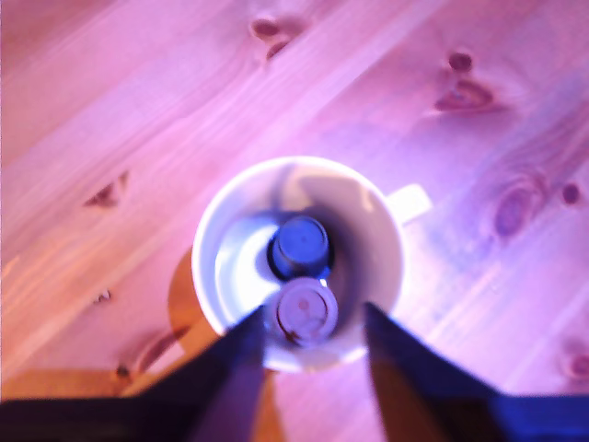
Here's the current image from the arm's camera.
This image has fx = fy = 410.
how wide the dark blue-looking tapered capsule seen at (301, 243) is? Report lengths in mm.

29 millimeters

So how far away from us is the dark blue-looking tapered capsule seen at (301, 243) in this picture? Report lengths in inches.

7.6 inches

